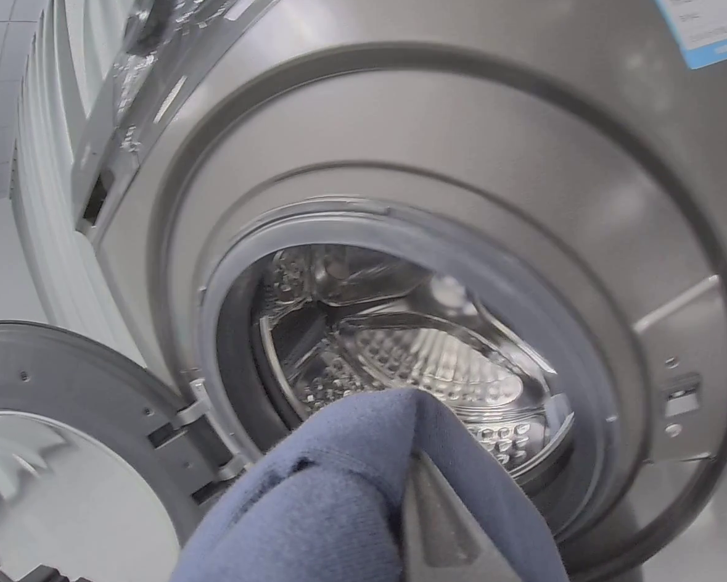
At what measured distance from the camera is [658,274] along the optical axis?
0.328 feet

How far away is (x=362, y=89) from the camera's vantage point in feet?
0.42

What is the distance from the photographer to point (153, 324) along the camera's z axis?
0.988ft

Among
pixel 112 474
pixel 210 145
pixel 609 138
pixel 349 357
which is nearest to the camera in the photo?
pixel 609 138

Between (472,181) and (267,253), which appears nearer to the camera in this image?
(472,181)

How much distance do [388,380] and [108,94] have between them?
0.57m

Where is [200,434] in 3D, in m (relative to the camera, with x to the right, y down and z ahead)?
(-0.171, 0.152, 0.300)

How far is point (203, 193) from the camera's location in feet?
0.67

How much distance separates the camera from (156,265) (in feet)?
0.85

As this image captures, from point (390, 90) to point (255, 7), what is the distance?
0.09 metres

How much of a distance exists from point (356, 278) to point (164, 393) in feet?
1.10

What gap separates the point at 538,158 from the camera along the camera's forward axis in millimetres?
108

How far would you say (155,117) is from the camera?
18.3 cm

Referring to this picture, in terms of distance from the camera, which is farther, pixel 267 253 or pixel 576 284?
pixel 267 253

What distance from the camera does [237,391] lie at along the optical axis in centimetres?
29.5

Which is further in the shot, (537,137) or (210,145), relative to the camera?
(210,145)

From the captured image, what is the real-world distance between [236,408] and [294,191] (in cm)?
22.4

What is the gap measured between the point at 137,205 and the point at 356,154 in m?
0.21

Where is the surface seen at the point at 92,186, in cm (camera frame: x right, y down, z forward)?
(-27.6, -10.2, 25.6)

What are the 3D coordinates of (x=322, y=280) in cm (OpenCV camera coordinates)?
(-7.3, -1.9, 57.3)

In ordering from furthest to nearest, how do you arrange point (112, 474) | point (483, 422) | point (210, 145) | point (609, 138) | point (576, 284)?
1. point (483, 422)
2. point (112, 474)
3. point (210, 145)
4. point (576, 284)
5. point (609, 138)

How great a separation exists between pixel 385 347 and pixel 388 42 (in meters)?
0.50

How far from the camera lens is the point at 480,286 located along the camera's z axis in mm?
135
